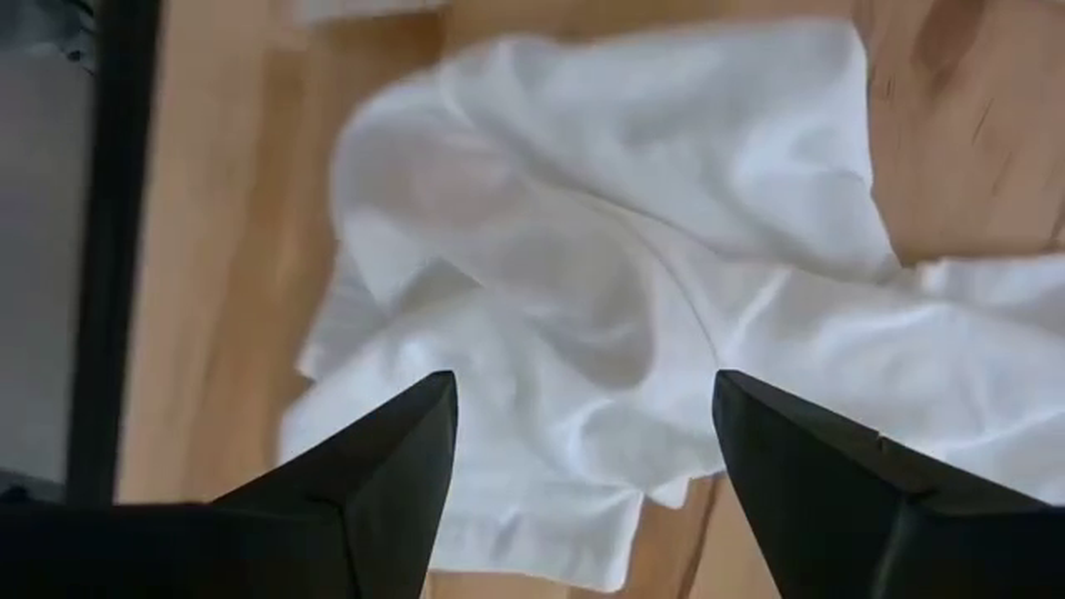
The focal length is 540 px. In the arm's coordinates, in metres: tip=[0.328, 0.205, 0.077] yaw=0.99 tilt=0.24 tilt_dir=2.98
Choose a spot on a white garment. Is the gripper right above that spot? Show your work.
White garment: pixel (633, 285)
Where the gripper would land: (586, 322)
Gap right in the image ≈ 0.015 m
Gap up in the image ≈ 0.013 m
Image right, in the arm's axes = (cos(yaw), sin(yaw)) = (cos(0.99), sin(0.99)) = (0.549, 0.836)
Image up, in the arm's axes = (-sin(yaw), cos(yaw)) = (-0.836, 0.549)
Move = gap right × image right + gap up × image up = 0.015 × (0.549, 0.836) + 0.013 × (-0.836, 0.549) = (-0.003, 0.020) m
New position = tip + move = (0.328, 0.205) + (-0.003, 0.020) = (0.325, 0.225) m
Length of the move = √((-0.003)² + 0.020²) = 0.02022 m
Lined up (within 0.02 m)? 0.02022 ≥ 0.02, so no
